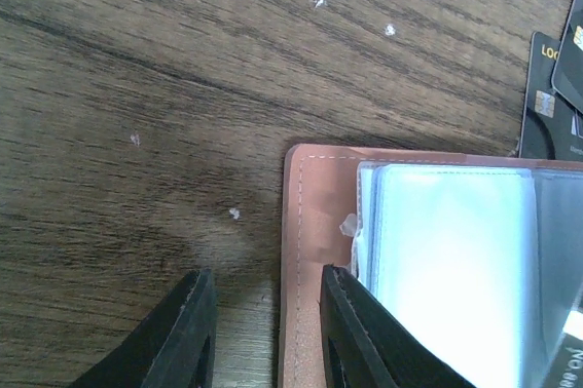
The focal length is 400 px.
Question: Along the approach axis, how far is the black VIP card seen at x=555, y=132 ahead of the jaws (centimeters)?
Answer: Roughly 6.9cm.

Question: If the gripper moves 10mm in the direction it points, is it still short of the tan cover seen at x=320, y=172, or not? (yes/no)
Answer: Yes.

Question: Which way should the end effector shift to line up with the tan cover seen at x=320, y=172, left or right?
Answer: Right.

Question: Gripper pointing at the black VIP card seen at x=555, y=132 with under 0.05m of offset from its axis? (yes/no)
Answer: No.

